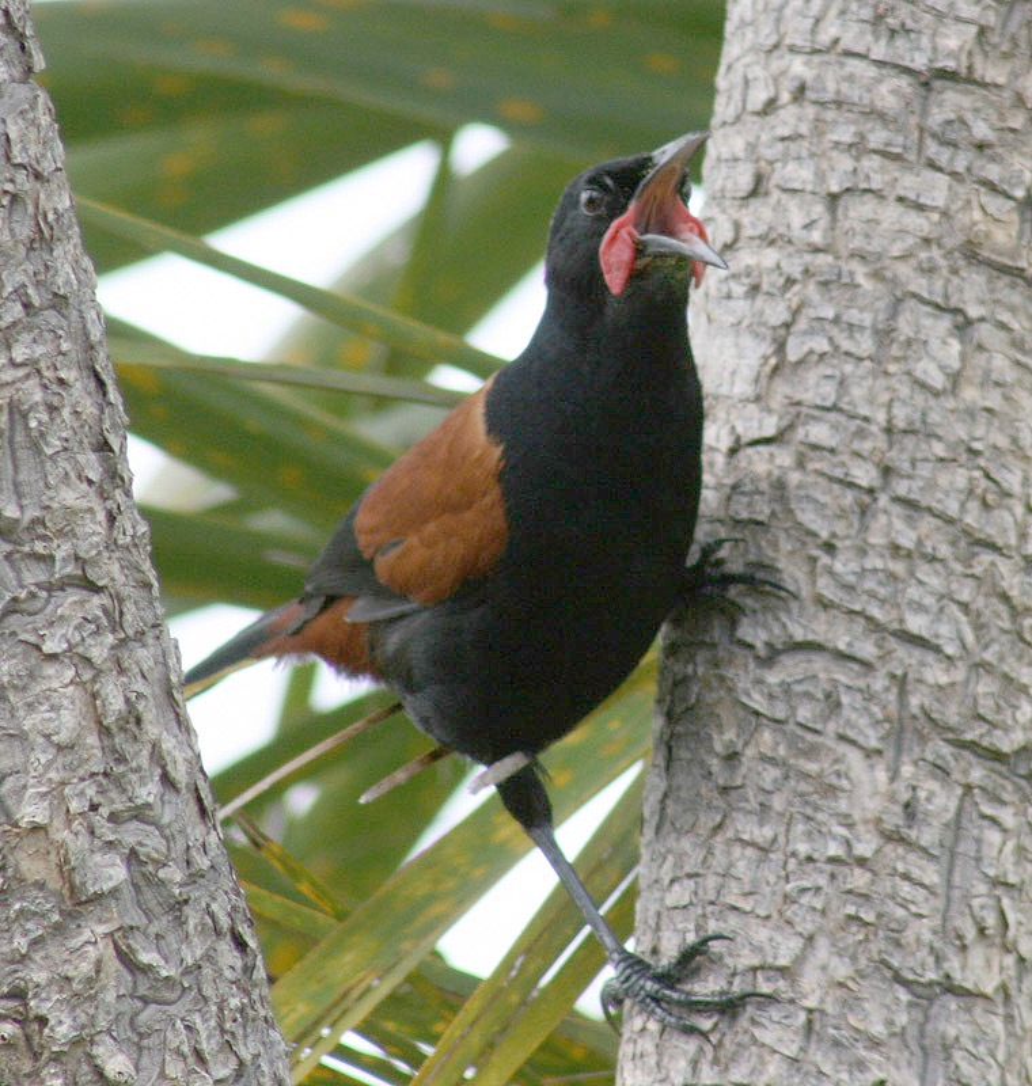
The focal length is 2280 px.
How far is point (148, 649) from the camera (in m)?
0.401
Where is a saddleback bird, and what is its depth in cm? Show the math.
Pixel: (539, 527)
Opposite edges: (607, 1009), (628, 160)
Size in the image = √((628 - 607)² + (1009 - 160)²) = 849 px
Real size ≈ 20.5 cm
Distance from the camera = focal length × real size / size in the image = 2280 × 20.5 / 849 = 55.1 cm
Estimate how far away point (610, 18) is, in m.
0.669
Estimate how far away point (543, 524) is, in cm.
54.6
